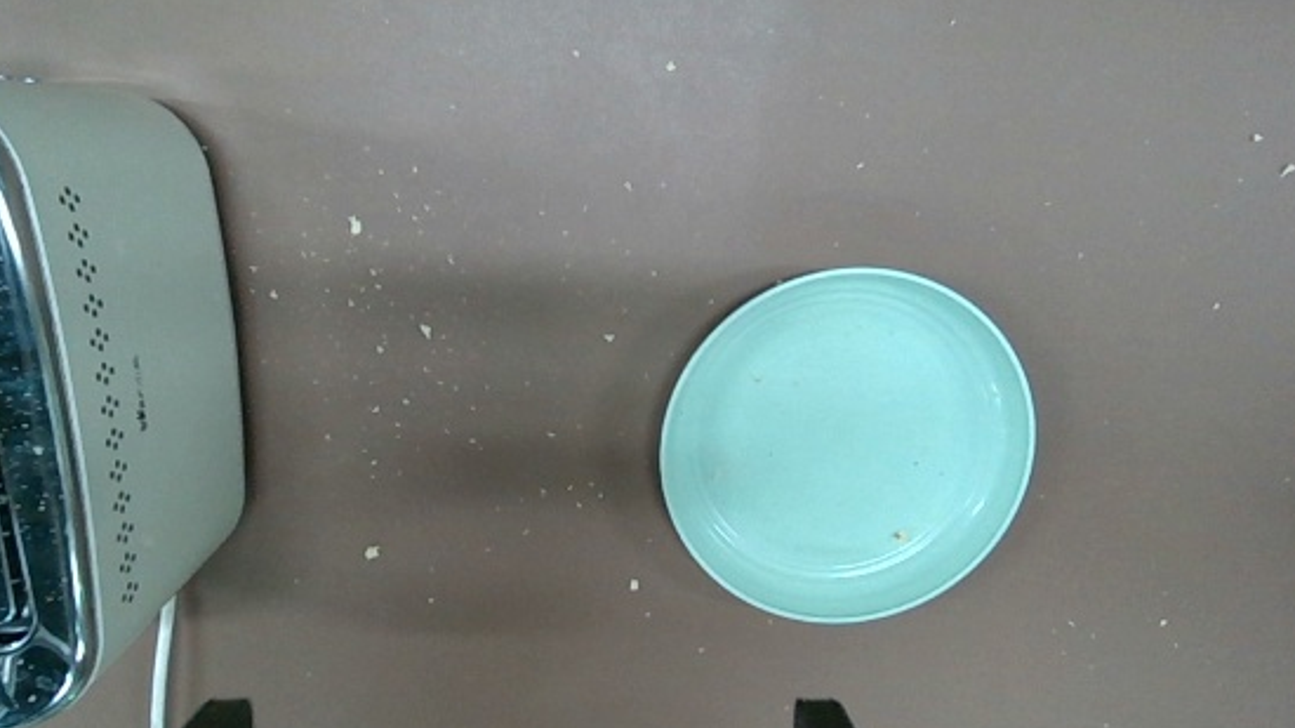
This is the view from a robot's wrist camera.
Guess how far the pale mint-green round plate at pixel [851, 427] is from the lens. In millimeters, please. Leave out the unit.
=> 500
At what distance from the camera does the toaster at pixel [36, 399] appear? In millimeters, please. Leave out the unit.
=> 313
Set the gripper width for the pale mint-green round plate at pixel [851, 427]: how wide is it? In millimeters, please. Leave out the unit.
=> 200
